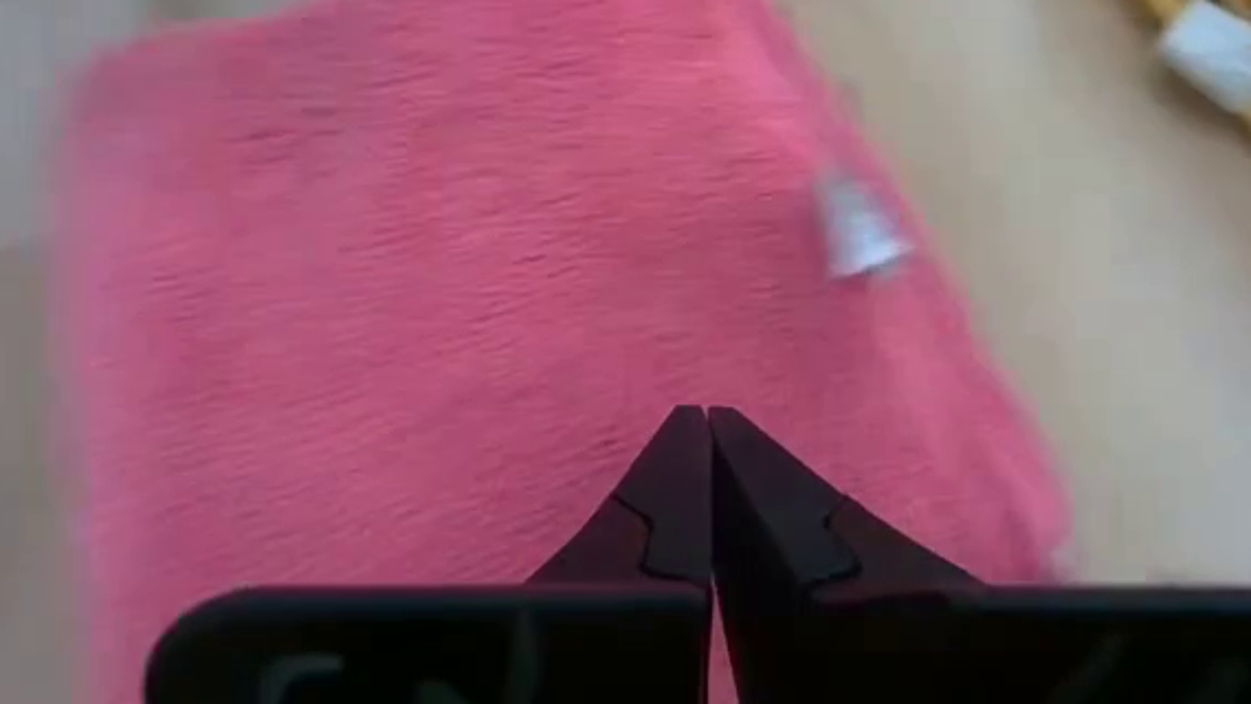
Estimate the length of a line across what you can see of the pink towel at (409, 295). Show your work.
Physical size ≈ 17.3 cm
Edges: (65, 342), (914, 227)
Size in the image = √((914 − 65)² + (342 − 227)²) = 857 px
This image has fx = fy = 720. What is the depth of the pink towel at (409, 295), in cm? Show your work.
Depth = focal length × physical size / size in the image = 720 × 17.3 / 857 = 14.5 cm
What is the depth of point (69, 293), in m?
0.143
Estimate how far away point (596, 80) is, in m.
0.157
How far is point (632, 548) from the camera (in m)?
0.064
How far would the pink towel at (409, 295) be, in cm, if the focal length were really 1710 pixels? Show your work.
Depth = focal length × physical size / size in the image = 1710 × 17.3 / 857 = 34.5 cm
